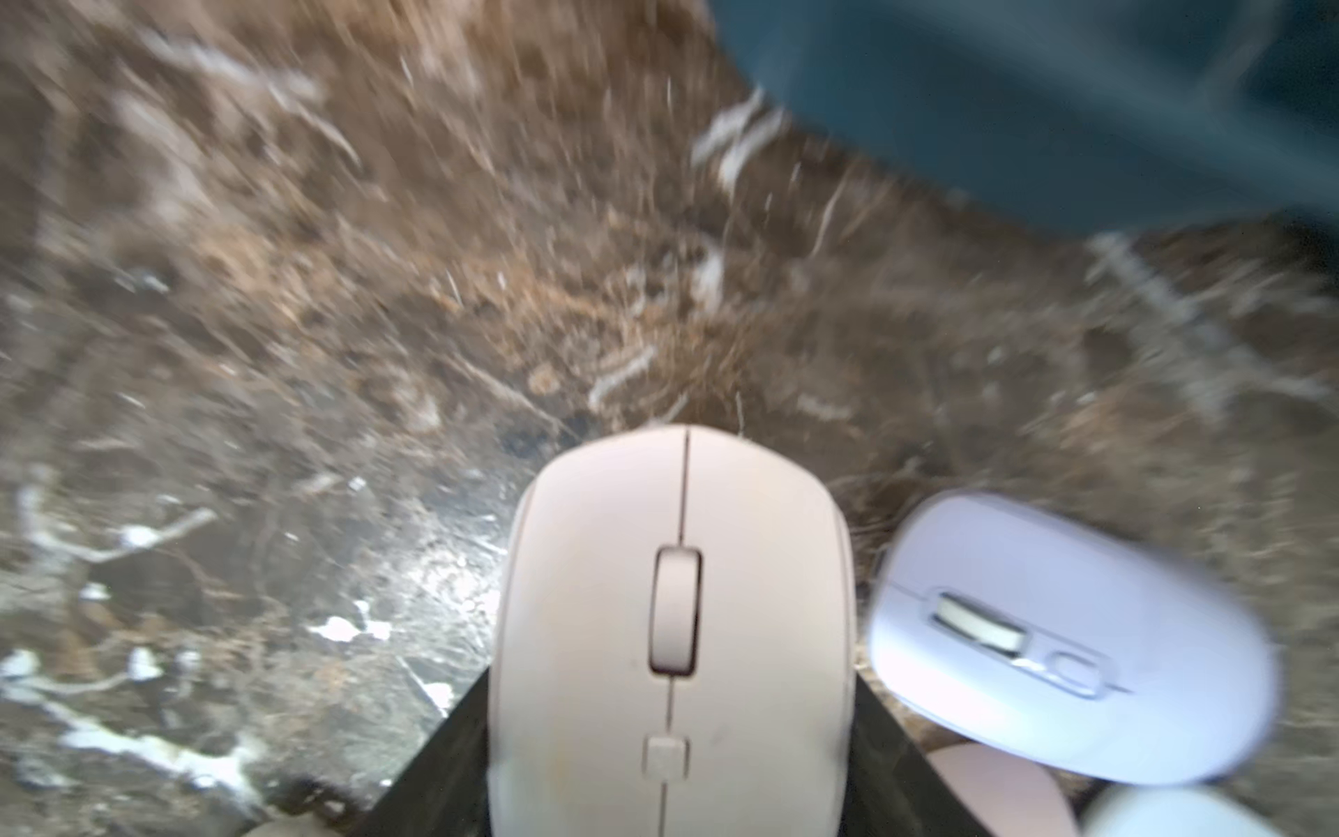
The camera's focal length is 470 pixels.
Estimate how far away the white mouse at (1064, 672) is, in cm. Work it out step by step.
Real size ≈ 5.4 cm
Opposite edges: (1032, 759), (1115, 539)
Size in the image = √((1115 - 1032)² + (759 - 539)²) = 235 px
Depth = focal length · real size / size in the image = 470 · 5.4 / 235 = 10.8 cm
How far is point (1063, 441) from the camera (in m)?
0.14
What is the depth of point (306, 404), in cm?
13.5
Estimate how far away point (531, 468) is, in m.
0.14
